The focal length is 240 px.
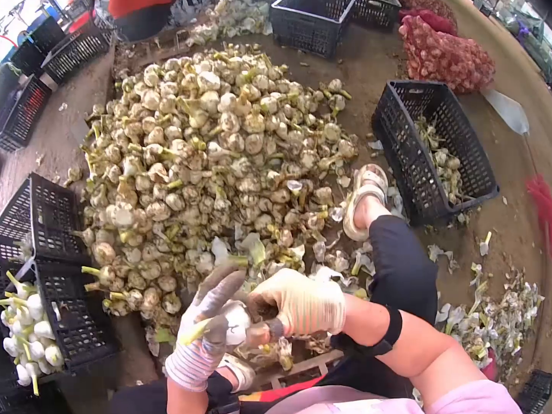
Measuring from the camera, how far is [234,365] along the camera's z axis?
1.713ft

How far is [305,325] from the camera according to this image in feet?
0.758

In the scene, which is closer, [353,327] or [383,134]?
[353,327]

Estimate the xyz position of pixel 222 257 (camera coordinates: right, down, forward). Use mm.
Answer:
(-142, 136, 610)

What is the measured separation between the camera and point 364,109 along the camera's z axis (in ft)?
2.787

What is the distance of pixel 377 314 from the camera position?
243 mm

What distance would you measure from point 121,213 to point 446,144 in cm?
108.3

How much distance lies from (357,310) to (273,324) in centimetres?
10.2

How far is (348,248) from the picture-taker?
68.0 cm

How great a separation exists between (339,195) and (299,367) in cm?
53.1

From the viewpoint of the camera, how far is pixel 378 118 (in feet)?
2.434

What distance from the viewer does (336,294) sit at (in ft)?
0.813

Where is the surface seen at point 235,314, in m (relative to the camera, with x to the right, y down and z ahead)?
(-0.045, 0.122, 0.246)

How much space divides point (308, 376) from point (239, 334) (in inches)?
19.62

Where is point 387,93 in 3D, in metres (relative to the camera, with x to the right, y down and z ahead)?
(0.357, -0.366, 0.626)

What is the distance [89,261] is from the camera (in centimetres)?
54.7

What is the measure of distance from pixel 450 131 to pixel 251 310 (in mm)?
913

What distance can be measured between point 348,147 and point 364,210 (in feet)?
0.725

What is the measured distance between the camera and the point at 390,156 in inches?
29.40
